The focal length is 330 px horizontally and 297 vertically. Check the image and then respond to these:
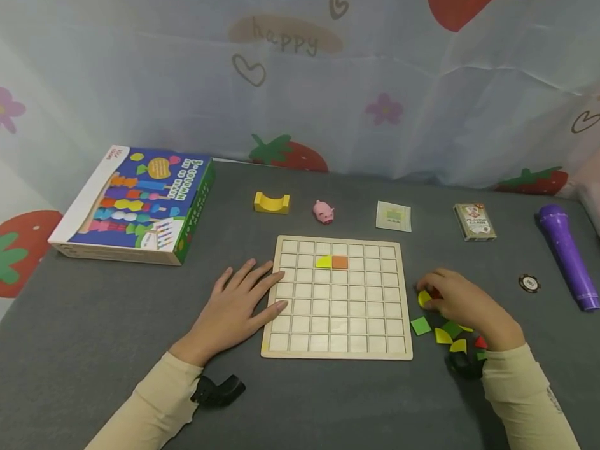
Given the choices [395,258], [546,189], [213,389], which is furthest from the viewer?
[546,189]

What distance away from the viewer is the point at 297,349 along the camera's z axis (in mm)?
481

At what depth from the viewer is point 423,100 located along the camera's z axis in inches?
21.48

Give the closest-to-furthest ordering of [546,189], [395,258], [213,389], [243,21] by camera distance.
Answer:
1. [213,389]
2. [243,21]
3. [395,258]
4. [546,189]

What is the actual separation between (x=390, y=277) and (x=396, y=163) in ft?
0.933

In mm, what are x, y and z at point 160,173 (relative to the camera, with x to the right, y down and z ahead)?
(-236, -99, 603)

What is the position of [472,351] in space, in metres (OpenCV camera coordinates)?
(0.261, 0.215, 0.465)

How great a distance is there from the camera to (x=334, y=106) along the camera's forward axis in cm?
56.8

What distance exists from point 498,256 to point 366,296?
28.3 cm

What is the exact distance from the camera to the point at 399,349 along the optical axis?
477 millimetres

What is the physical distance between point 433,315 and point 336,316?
15.7 centimetres

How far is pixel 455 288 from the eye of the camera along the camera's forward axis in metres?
0.445

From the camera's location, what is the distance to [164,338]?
49.2cm

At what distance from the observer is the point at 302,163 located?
0.693m

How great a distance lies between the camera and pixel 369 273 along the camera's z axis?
552 millimetres

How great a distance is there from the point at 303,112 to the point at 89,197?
37.5 cm

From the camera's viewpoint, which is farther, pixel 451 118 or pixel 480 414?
pixel 451 118

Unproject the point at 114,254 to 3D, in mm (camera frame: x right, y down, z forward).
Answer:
(-274, 50, 536)

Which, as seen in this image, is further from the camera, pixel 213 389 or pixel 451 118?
pixel 451 118

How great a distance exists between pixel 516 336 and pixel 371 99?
46.1cm

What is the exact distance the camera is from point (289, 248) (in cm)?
57.8

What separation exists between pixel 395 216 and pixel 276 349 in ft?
1.128

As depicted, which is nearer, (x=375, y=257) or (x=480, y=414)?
(x=480, y=414)
